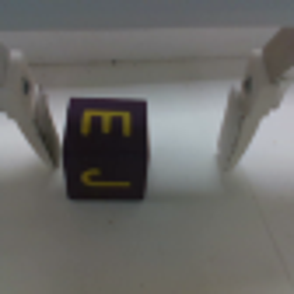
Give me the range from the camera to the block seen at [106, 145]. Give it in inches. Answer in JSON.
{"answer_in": 6}
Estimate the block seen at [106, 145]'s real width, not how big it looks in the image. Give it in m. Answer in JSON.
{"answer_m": 0.03}
